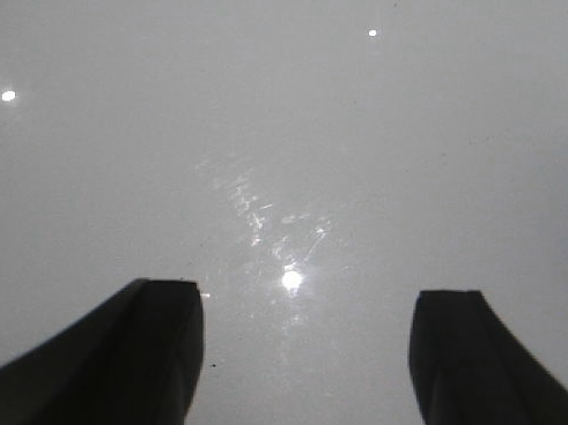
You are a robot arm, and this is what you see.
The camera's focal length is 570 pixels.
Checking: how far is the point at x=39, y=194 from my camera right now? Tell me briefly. Maybe 18.6 inches.
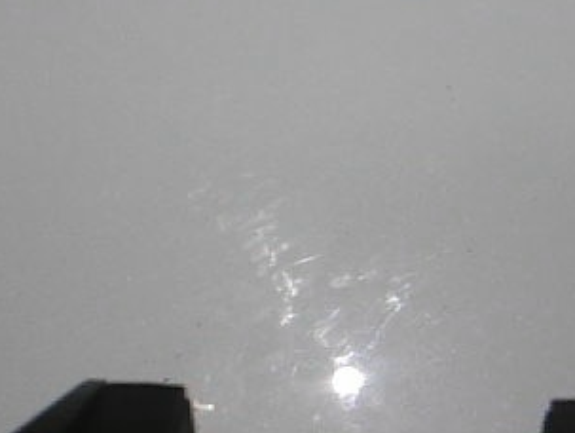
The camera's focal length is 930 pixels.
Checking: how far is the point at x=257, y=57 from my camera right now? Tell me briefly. Maybe 20.9 inches.
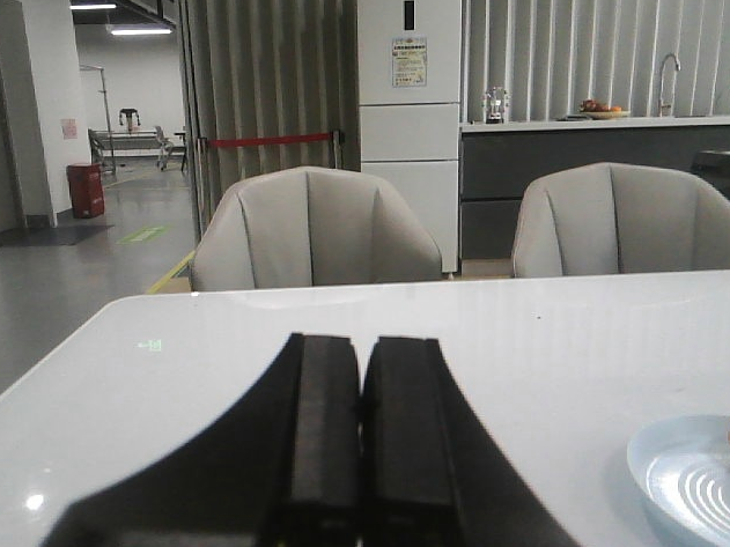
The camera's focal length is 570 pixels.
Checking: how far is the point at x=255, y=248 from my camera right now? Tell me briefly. Maybe 45.7 inches.
